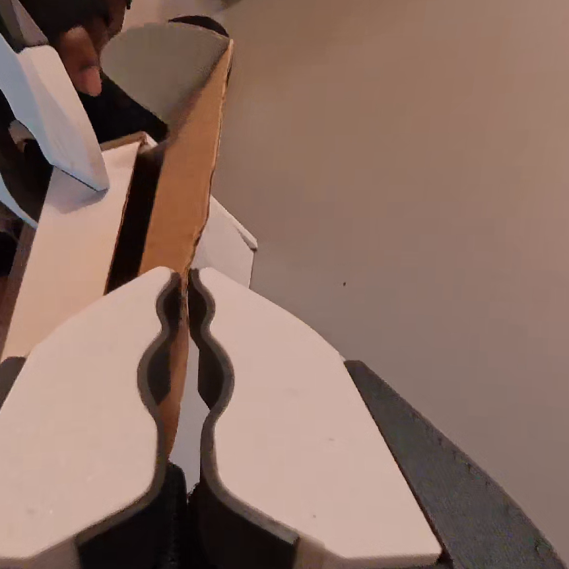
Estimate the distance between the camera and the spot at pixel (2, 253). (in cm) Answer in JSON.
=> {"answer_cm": 44.7}
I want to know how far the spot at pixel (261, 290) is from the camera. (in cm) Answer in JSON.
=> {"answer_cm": 28.6}
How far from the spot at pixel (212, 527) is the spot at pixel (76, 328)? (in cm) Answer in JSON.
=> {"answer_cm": 4.6}
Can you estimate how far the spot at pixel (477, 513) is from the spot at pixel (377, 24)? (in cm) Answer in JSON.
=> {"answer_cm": 30.8}
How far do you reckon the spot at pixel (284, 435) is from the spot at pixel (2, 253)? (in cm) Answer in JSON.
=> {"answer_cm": 45.1}
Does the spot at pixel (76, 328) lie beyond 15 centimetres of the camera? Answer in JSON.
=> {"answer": false}
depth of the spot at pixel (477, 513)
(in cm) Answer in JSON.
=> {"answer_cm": 7.4}
